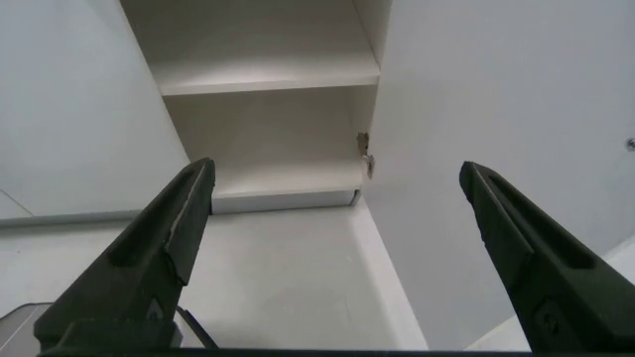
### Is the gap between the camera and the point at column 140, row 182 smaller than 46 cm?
no

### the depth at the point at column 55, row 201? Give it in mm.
It's roughly 746 mm from the lens.

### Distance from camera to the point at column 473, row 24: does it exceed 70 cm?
no

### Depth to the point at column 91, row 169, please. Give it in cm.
67.1 cm or so.

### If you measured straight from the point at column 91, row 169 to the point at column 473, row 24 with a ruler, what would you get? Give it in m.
Close to 0.724 m.

